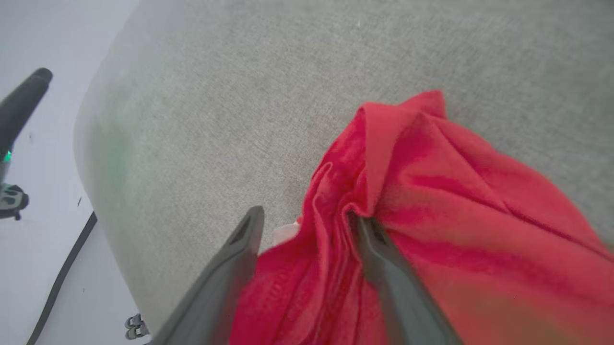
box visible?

No.

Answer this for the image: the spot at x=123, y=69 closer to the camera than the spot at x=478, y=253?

No.

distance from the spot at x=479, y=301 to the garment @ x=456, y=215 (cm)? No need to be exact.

3

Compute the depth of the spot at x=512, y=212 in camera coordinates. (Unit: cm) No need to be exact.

8

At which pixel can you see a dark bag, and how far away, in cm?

No dark bag in view.

